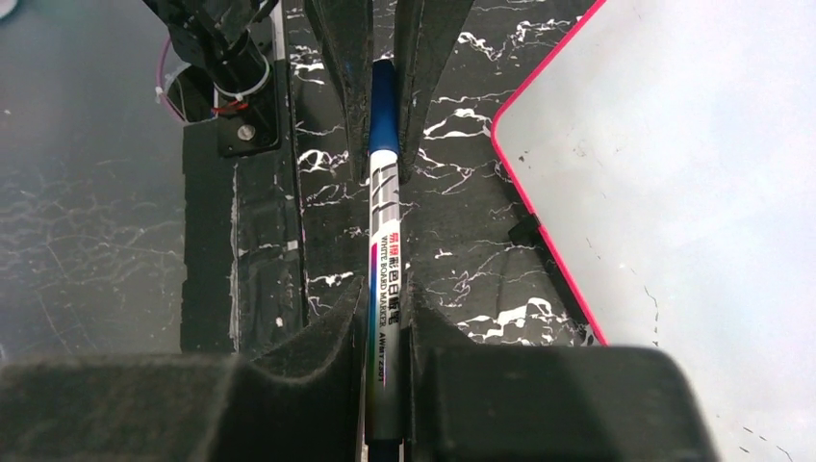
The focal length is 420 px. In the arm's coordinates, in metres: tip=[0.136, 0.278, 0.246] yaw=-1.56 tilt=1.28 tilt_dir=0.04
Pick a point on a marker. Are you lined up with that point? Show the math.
Marker: at (383, 406)
Where the gripper would land, going straight down: (386, 284)
Gap right in the image ~ 0.004 m
Gap up in the image ~ -0.042 m
Image right, in the arm's axes = (cos(yaw), sin(yaw)) = (cos(-1.56), sin(-1.56)) = (0.011, -1.000)
Image up, in the arm's axes = (-sin(yaw), cos(yaw)) = (1.000, 0.011)
Move = gap right * image right + gap up * image up = 0.004 * (0.011, -1.000) + (-0.042) * (1.000, 0.011) = (-0.042, -0.004) m
Goal = tip + move = (0.136, 0.278) + (-0.042, -0.004) = (0.094, 0.274) m
Length of the move = sqrt((-0.042)**2 + (-0.004)**2) = 0.042 m
Lined up (within 0.02 m)? 0.042 >= 0.02, so no
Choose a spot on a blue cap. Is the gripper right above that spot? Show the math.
Blue cap: at (383, 139)
Where the gripper would land, going straight down: (386, 284)
Gap right in the image ~ 0.002 m
Gap up in the image ~ 0.047 m
Image right, in the arm's axes = (cos(yaw), sin(yaw)) = (cos(-1.56), sin(-1.56)) = (0.011, -1.000)
Image up, in the arm's axes = (-sin(yaw), cos(yaw)) = (1.000, 0.011)
Move = gap right * image right + gap up * image up = 0.002 * (0.011, -1.000) + 0.047 * (1.000, 0.011) = (0.047, -0.001) m
Goal = tip + move = (0.136, 0.278) + (0.047, -0.001) = (0.183, 0.277) m
Length of the move = sqrt(0.047**2 + (-0.001)**2) = 0.047 m
Lined up (within 0.02 m)? 0.047 >= 0.02, so no
